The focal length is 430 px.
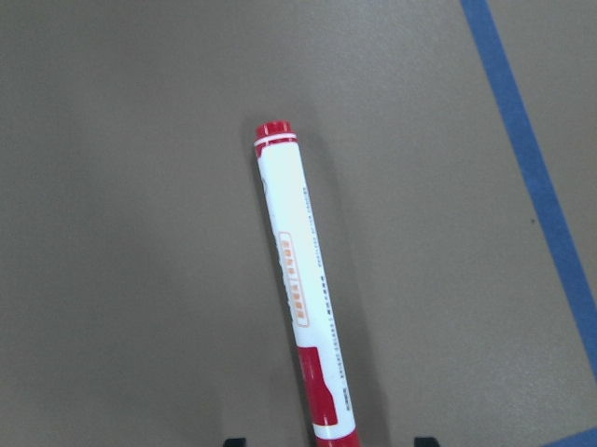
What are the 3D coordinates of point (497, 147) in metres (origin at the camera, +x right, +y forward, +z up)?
(0.080, 0.173, 0.031)

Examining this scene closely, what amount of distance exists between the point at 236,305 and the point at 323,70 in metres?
0.101

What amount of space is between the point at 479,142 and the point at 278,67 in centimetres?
8.6

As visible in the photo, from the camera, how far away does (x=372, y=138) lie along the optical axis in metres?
0.173

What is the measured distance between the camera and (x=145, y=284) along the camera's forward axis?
17.3 cm

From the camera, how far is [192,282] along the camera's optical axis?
0.567 feet

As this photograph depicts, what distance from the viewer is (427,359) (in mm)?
171

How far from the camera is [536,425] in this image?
0.172 m

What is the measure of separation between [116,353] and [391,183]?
0.129m

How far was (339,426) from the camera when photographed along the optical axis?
6.26 inches

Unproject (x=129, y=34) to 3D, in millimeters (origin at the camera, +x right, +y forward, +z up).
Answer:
(-68, 175, 77)

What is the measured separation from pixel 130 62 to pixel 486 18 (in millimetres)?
146

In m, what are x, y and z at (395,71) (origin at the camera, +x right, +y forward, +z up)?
(0.039, 0.174, 0.062)

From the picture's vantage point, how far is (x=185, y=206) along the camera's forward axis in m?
0.173

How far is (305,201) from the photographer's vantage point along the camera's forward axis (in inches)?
6.35

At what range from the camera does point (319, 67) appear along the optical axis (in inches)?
6.89

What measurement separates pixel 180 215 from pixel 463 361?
0.127 metres
